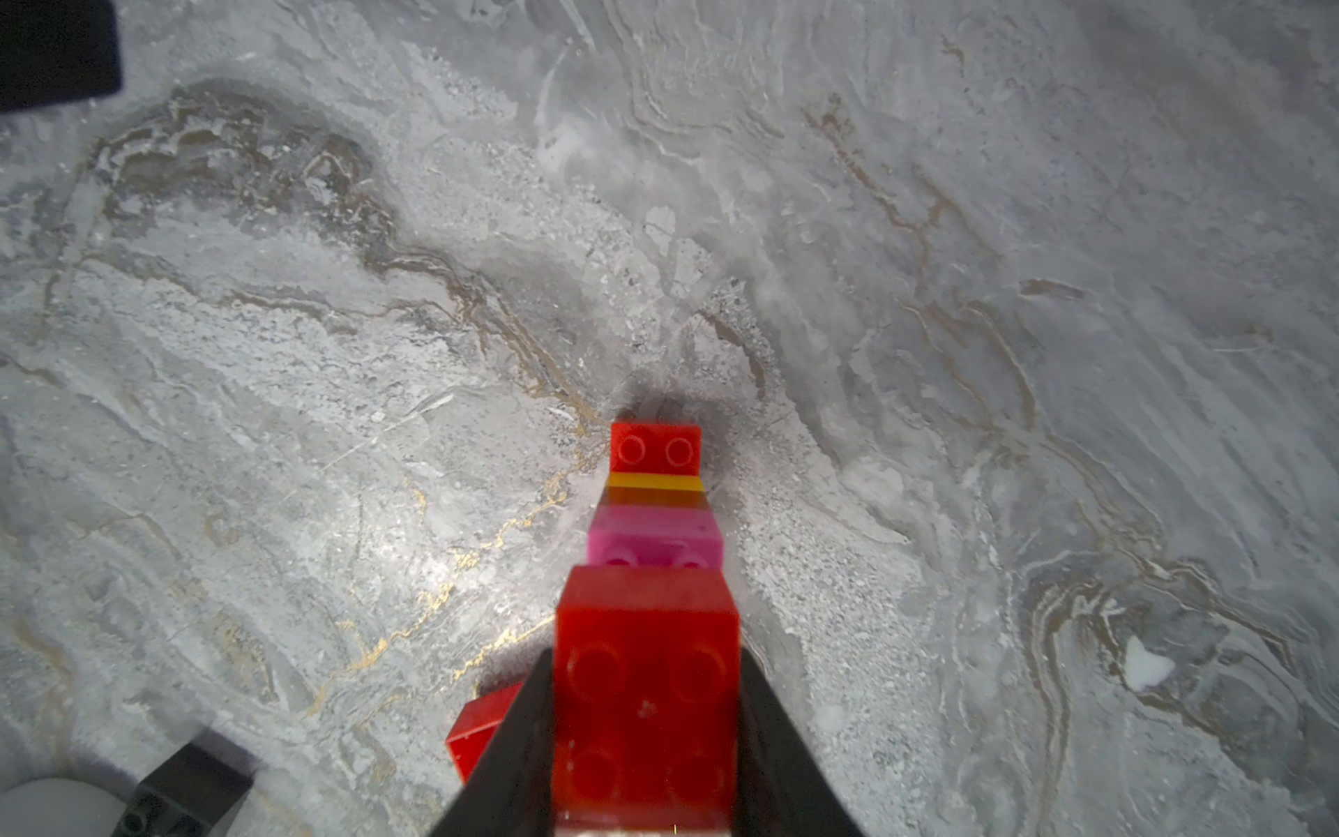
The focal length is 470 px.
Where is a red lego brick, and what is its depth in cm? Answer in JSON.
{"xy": [648, 623], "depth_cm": 8.0}
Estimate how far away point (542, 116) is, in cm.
17.4
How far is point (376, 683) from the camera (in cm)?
19.1
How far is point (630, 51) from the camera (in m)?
0.172
